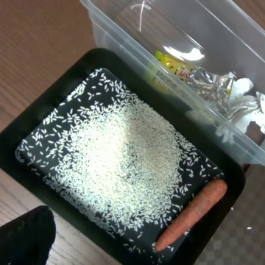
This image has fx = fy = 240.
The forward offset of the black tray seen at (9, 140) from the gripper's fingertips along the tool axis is 18 cm.
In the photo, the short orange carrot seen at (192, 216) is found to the right of the gripper.
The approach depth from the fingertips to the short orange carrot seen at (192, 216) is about 16 cm.
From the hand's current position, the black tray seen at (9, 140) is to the left.
